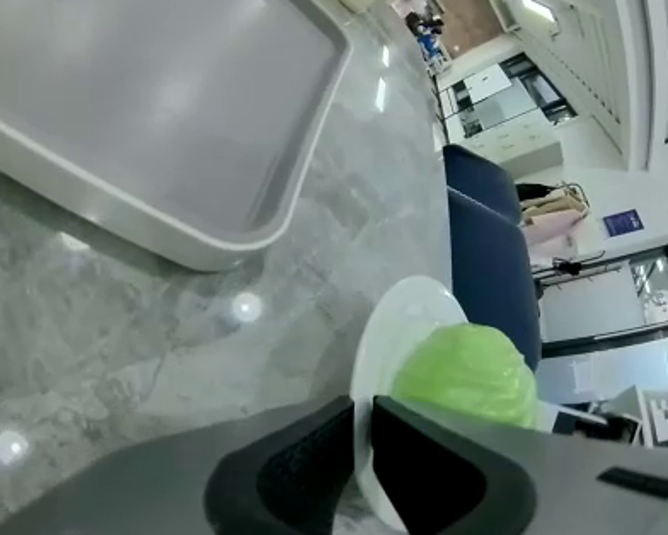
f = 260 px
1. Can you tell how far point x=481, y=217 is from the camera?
16.3 inches.
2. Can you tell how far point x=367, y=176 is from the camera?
9.2 inches.
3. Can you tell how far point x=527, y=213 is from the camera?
97.6 inches.
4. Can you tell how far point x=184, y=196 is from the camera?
4.1 inches.
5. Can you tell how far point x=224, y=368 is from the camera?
4.4 inches.
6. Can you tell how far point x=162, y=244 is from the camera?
3.6 inches.
